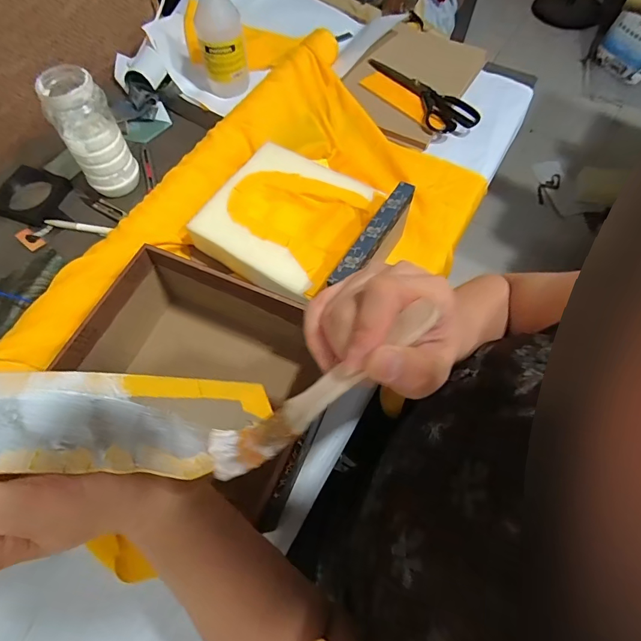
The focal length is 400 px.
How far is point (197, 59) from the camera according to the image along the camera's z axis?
74.9 centimetres

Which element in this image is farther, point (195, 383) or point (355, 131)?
point (355, 131)

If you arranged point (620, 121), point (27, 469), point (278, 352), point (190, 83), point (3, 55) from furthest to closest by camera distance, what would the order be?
point (620, 121) → point (190, 83) → point (3, 55) → point (278, 352) → point (27, 469)

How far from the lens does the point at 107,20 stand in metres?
0.702

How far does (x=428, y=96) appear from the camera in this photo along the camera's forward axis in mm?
705

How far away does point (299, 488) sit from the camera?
0.448 meters

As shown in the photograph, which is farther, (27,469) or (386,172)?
(386,172)

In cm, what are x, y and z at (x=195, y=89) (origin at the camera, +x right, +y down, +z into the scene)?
(-23.9, -44.0, 74.6)

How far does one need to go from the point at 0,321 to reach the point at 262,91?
52.3cm

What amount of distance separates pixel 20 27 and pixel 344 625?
89.0 centimetres

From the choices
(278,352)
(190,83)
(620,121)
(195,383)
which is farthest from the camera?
(620,121)

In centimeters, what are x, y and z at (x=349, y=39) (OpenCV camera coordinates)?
(5.5, -57.1, 81.2)

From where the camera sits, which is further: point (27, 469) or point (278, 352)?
point (278, 352)

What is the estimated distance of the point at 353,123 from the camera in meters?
0.680

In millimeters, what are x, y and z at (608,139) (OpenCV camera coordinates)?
(1156, -734, 1678)

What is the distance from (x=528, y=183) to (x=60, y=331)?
5.298 feet

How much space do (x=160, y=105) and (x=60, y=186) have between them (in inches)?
9.01

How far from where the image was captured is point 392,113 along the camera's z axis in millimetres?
716

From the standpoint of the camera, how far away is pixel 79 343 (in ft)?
1.290

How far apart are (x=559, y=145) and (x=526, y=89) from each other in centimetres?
111.2

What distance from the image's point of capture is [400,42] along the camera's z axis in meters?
0.793

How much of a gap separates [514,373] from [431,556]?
13.5 centimetres

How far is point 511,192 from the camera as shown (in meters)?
1.518
